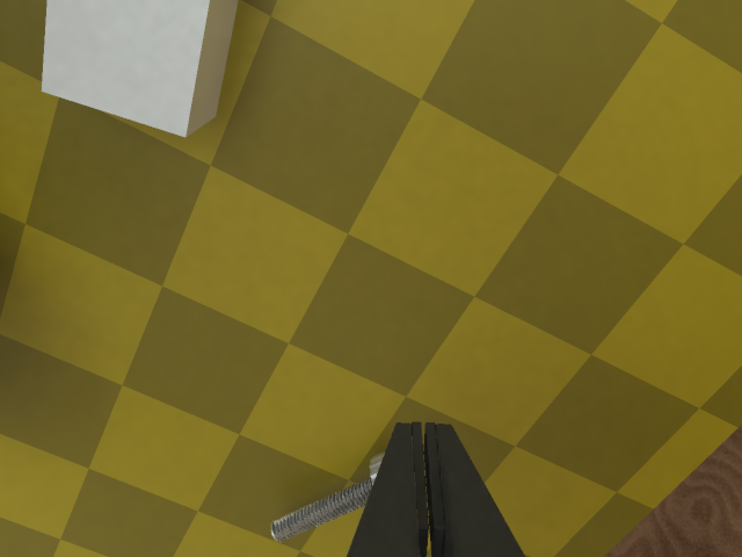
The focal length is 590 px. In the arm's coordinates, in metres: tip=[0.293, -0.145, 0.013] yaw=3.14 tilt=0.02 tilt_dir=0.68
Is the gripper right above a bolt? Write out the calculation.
Bolt: pixel (326, 507)
Where the gripper would land: (415, 283)
Gap right in the picture ≈ -0.034 m
Gap up in the picture ≈ -0.099 m
Picture right, in the arm's axes = (cos(yaw), sin(yaw)) = (cos(3.14), sin(3.14)) = (-1.000, 0.002)
Picture up, in the arm's axes = (-sin(yaw), cos(yaw)) = (-0.002, -1.000)
Move = gap right · picture right + gap up · picture up = -0.034 · (-1.000, 0.002) + (-0.099) · (-0.002, -1.000) = (0.034, 0.099) m
Target = tip + move = (0.293, -0.145) + (0.034, 0.099) = (0.327, -0.046) m
Length of the move = √(0.034² + 0.099²) = 0.105 m
Lined up (within 0.02 m)? 0.105 ≥ 0.02, so no
